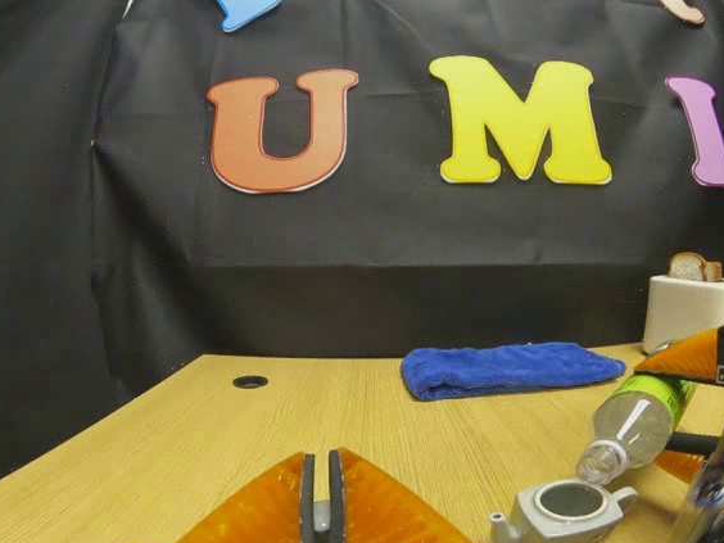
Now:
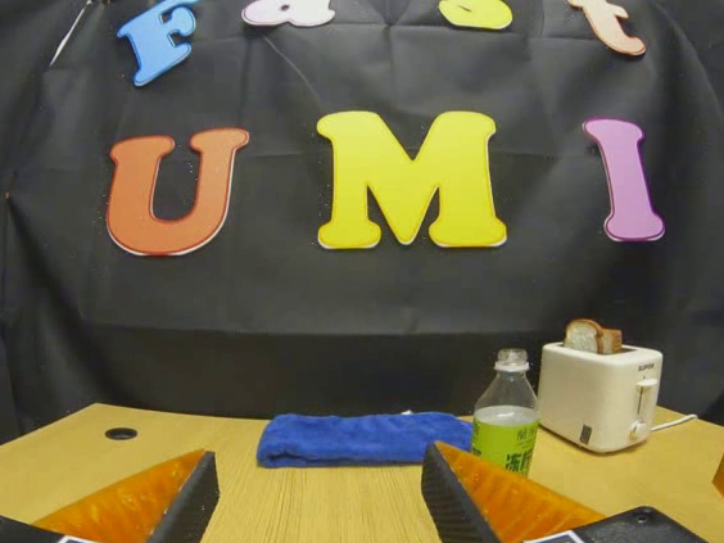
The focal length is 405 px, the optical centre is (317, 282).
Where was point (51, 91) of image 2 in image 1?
[130, 41]
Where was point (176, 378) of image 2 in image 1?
[297, 319]
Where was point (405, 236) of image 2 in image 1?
[522, 172]
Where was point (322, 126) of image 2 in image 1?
[435, 68]
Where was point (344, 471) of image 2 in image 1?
[501, 397]
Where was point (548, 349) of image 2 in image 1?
[656, 280]
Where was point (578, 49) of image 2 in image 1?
[649, 14]
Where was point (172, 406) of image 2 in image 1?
[290, 350]
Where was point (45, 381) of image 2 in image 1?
[141, 337]
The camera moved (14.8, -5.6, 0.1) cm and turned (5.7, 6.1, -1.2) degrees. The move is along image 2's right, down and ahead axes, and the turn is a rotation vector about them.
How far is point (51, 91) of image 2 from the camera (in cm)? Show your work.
Same point in image 1: (130, 41)
Lens distortion: too large to triangulate
Depth ≈ 76.3 cm
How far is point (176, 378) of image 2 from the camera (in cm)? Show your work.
Same point in image 1: (297, 319)
Lens distortion: too large to triangulate
Depth ≈ 70.1 cm
